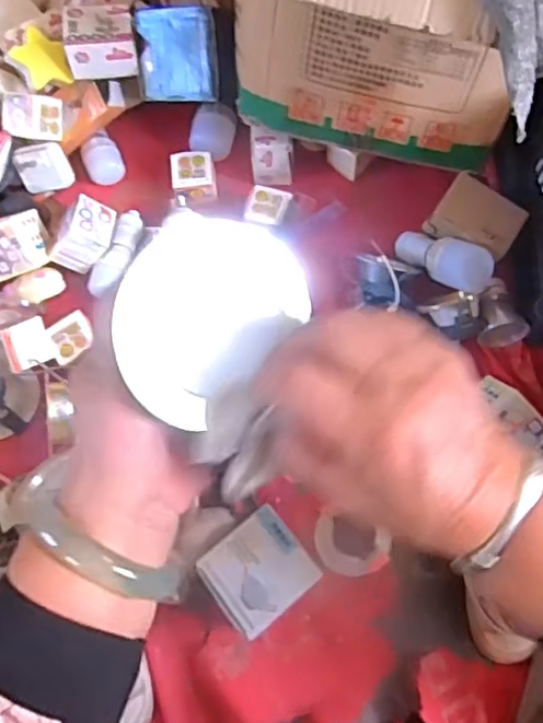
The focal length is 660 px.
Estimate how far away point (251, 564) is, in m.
0.684
